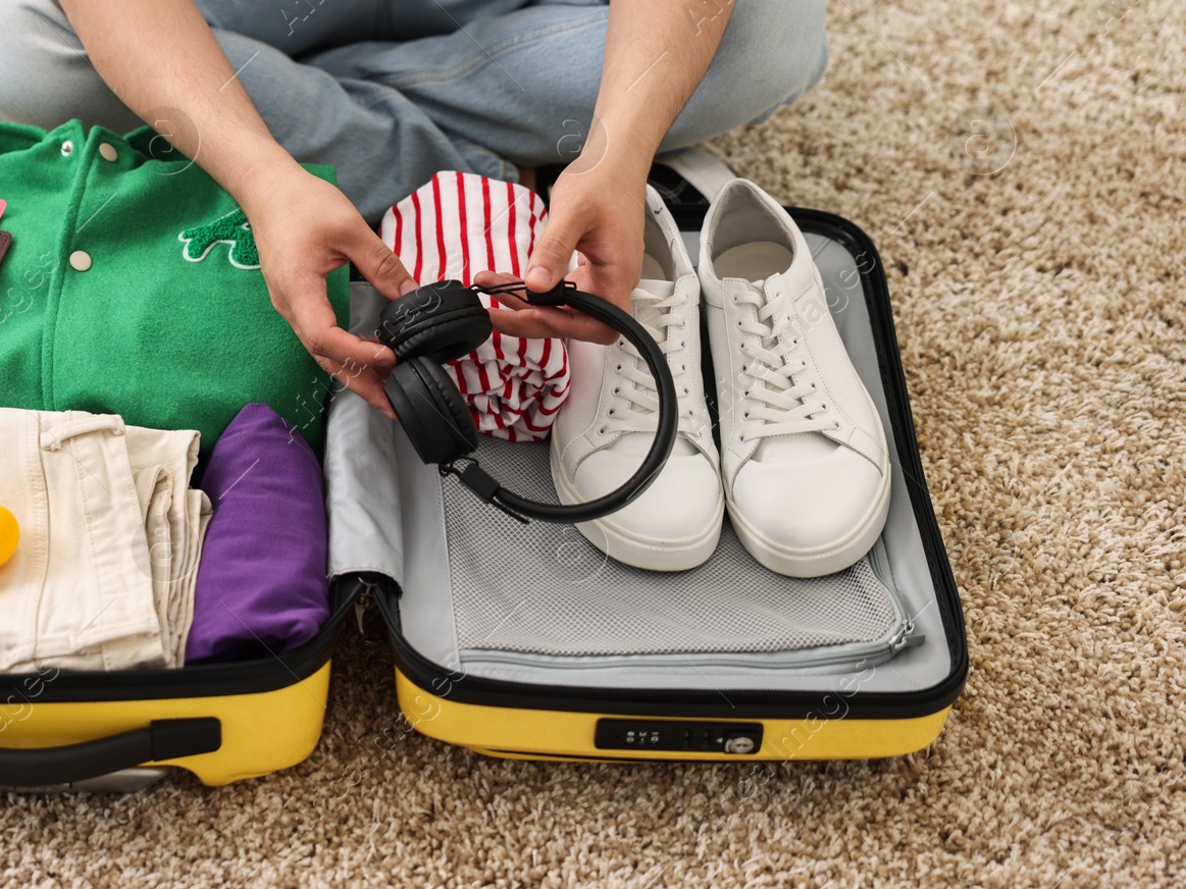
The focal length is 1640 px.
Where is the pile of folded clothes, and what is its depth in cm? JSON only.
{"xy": [51, 415], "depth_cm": 95.7}
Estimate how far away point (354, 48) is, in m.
1.22
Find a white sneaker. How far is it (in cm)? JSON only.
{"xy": [786, 396], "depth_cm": 100.3}
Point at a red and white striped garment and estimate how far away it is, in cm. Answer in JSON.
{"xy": [473, 247], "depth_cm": 103.2}
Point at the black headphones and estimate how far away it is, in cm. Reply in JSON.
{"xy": [448, 412], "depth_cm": 87.0}
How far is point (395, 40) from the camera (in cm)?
124.1
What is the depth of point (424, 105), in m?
1.20
